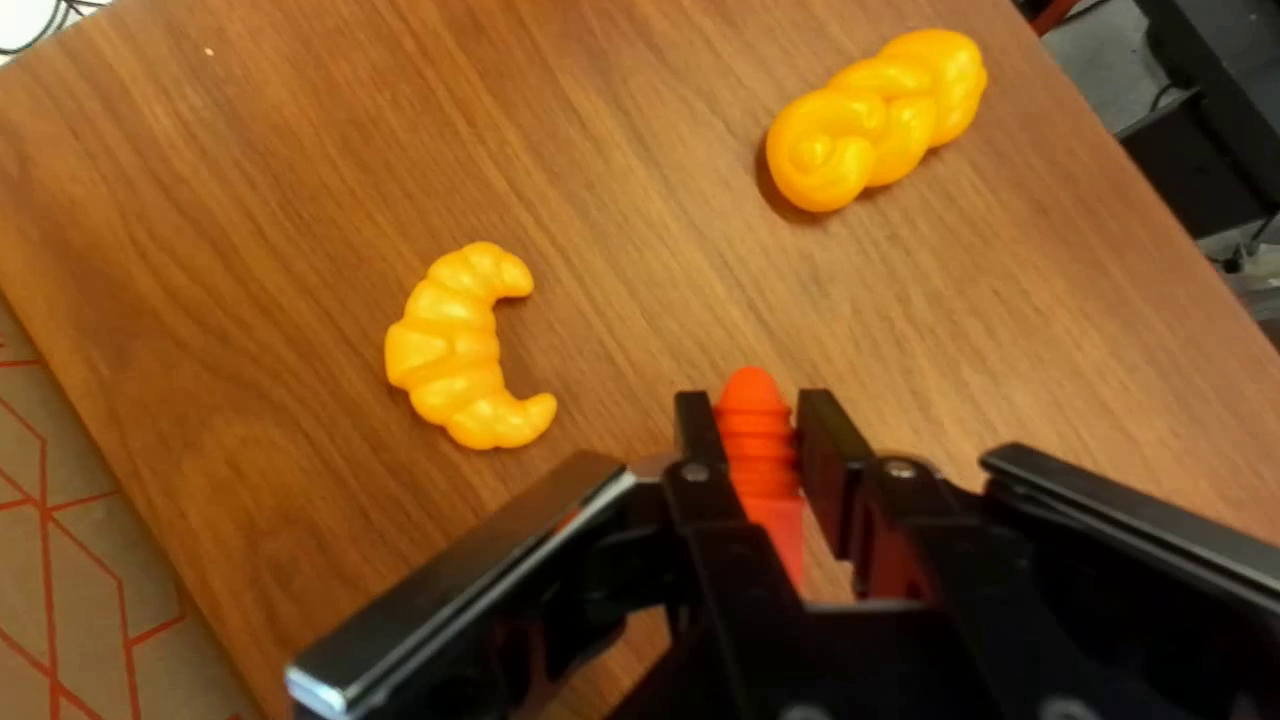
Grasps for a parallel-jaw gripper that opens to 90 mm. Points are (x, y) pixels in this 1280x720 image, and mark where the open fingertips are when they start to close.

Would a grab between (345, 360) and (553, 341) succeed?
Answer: Yes

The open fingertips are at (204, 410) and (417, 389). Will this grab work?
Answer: No

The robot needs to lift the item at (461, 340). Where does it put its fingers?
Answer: [[361, 369], [534, 338]]

